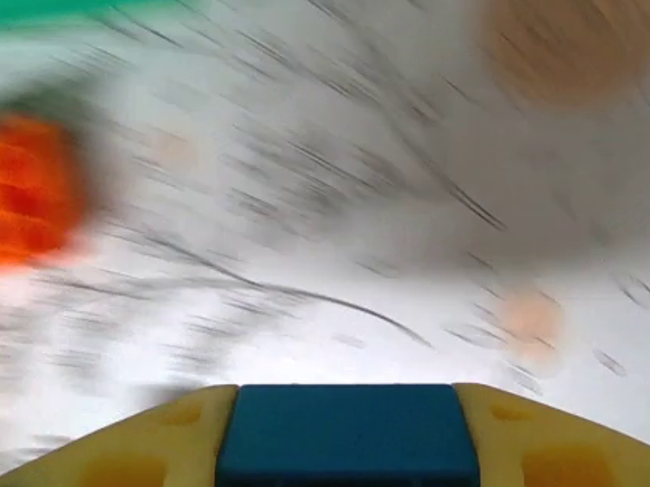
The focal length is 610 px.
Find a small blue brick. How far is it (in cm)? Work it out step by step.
Location: (359, 472)
Edge pixels: (216, 472), (478, 472)
Size in the image = 478 − 216 = 262 px
Real size ≈ 2.8 cm
Depth = focal length × real size / size in the image = 610 × 2.8 / 262 = 6.5 cm
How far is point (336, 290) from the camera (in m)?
0.145
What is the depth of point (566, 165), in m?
0.133
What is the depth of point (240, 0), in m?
0.140
